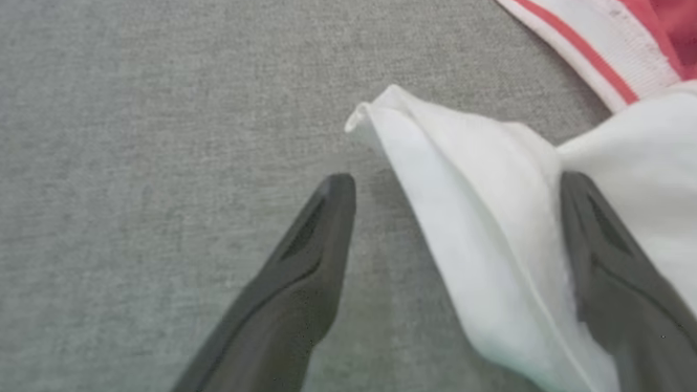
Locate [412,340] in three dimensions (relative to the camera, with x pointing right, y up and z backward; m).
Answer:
(0.013, -0.028, -0.103)

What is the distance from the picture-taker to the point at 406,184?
101 mm

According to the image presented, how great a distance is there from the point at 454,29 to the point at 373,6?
2.8cm

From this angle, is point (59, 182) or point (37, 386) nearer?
point (37, 386)

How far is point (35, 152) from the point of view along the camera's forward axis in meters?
0.136

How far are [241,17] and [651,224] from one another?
13.2cm

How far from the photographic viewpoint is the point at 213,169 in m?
0.130

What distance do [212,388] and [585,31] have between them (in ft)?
0.428

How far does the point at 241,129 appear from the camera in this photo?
13.6 centimetres

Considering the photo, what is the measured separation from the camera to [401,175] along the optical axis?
4.02 inches

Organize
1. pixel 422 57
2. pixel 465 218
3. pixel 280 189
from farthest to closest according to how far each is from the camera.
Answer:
pixel 422 57 → pixel 280 189 → pixel 465 218

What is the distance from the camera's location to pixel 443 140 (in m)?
0.101

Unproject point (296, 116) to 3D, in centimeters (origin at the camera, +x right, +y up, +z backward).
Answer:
(-1.3, 2.1, -13.7)

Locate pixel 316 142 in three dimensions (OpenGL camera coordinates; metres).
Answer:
(-0.008, 0.014, -0.132)

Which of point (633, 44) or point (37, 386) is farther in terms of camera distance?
point (633, 44)

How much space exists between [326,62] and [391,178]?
46 mm

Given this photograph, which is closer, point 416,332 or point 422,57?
point 416,332

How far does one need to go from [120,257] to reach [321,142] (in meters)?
0.050

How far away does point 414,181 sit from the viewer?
0.330ft

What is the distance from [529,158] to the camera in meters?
0.097

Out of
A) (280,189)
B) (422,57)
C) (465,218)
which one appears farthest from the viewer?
(422,57)

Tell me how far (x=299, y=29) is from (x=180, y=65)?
3.5 cm

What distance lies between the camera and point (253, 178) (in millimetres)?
127
